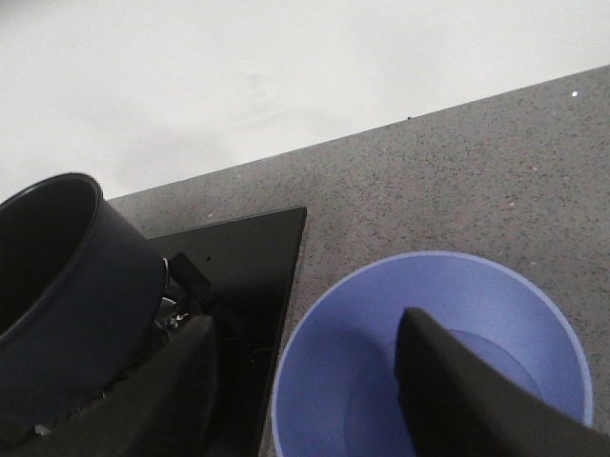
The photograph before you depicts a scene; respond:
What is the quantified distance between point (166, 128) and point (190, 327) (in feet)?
1.598

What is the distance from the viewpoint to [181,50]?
47.1 centimetres

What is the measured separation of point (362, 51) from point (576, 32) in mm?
182

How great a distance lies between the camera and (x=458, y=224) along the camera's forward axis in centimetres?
37.0

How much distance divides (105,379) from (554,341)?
266mm

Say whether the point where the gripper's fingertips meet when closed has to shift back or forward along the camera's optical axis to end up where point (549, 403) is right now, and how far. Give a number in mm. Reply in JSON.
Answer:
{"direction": "forward", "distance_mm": 115}

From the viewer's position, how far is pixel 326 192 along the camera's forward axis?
1.532 feet

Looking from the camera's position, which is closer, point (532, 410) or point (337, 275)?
point (532, 410)

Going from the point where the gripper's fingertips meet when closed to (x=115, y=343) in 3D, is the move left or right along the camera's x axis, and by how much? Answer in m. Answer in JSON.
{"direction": "left", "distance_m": 0.126}

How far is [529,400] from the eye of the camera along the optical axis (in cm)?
7.4

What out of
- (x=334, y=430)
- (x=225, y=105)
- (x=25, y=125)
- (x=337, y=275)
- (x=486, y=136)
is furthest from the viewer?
(x=25, y=125)

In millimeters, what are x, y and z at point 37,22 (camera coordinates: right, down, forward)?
(-273, -198, 473)

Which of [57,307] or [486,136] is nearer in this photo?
[57,307]

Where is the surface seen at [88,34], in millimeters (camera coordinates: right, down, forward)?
(-222, -185, 474)

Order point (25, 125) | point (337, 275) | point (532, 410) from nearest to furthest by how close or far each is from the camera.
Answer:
point (532, 410) < point (337, 275) < point (25, 125)

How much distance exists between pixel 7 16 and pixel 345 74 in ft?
1.138

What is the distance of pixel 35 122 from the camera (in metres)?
0.575

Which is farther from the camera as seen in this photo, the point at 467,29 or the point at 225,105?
the point at 225,105

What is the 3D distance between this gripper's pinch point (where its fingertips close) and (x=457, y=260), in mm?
168

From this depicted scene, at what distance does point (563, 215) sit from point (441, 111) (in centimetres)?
18.2

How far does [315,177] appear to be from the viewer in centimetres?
49.2

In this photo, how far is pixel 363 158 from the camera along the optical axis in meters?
0.479

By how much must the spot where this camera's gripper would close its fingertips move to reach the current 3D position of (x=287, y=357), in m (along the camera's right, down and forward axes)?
(-0.013, 0.046, 0.145)

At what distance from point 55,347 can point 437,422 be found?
26.0 cm

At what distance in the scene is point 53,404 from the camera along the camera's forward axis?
29.4cm

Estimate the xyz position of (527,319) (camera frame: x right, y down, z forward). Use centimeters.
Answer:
(11.2, 5.2, 24.0)

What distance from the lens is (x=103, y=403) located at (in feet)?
0.249
